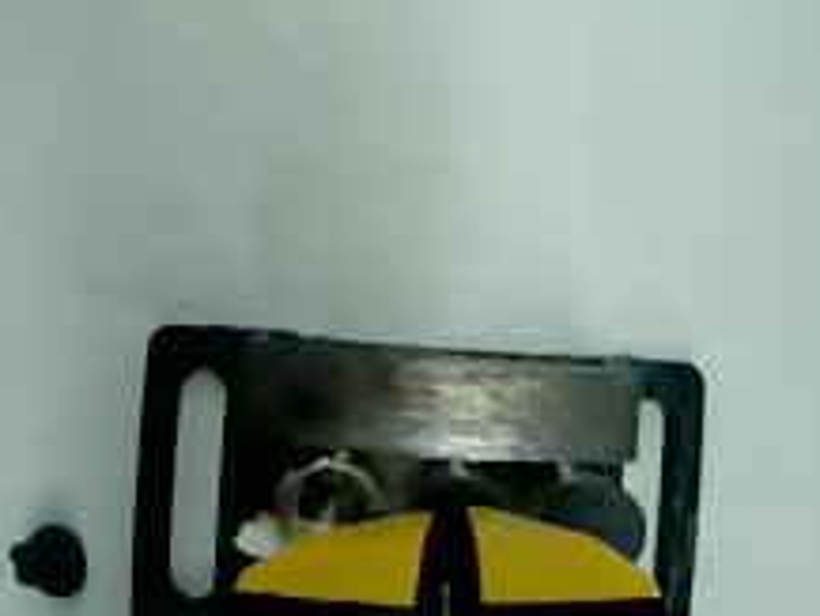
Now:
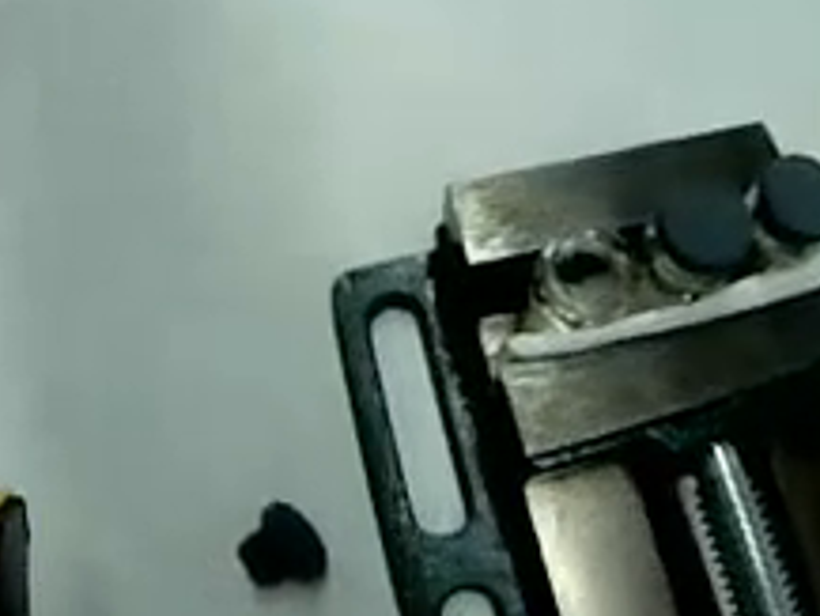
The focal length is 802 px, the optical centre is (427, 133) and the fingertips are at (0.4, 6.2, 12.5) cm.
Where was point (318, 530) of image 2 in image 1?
[86, 557]
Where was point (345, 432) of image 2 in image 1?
[129, 480]
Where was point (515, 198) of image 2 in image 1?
[315, 380]
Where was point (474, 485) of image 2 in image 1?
[222, 577]
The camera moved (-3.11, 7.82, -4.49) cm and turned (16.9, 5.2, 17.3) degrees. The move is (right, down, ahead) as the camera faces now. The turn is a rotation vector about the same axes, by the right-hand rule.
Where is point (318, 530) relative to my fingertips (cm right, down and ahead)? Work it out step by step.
In image 1: (86, 557)
Lens distortion: too large to triangulate
Estimated depth ~ 16.4 cm
Right of the camera ~ -2.4 cm
Down from the camera ~ 9.0 cm
From the fingertips = (right, down, depth) - fingertips = (-2.4, 9.0, 16.4) - (0.4, 6.2, 12.5) = (-2.8, 2.8, 3.9) cm
If I closed now, would that point be between the fingertips? no
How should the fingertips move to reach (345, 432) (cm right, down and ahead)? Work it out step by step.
In image 1: (129, 480)
Lens distortion: too large to triangulate
Estimated depth ~ 17.8 cm
Right of the camera ~ -1.9 cm
Down from the camera ~ 7.0 cm
From the fingertips = (right, down, depth) - fingertips = (-1.9, 7.0, 17.8) - (0.4, 6.2, 12.5) = (-2.3, 0.8, 5.3) cm
If I closed now, would that point be between the fingertips? no
